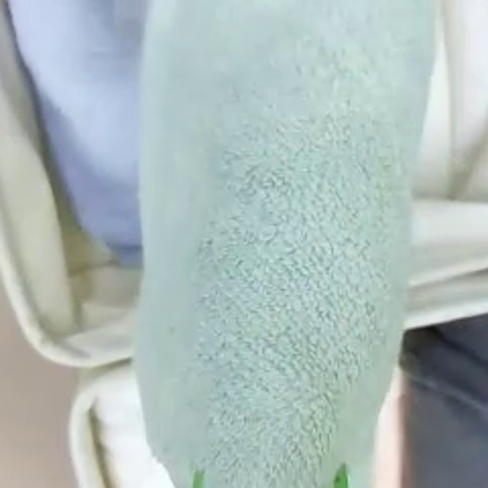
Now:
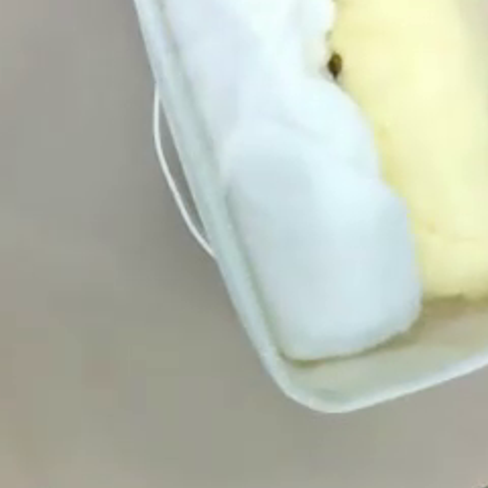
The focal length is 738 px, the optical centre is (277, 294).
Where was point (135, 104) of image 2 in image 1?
[70, 396]
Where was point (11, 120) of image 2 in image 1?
out of view
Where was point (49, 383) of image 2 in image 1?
out of view
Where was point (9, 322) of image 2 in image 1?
out of view
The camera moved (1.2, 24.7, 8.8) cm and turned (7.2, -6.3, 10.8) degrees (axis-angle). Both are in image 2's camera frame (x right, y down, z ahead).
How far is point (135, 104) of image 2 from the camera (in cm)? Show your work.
Same point in image 1: (70, 396)
Lens distortion: too large to triangulate
Depth by eye ≈ 38.0 cm
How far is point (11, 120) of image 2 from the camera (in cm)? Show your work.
Same point in image 1: out of view, so can't triangulate
Depth by eye ≈ 37.4 cm
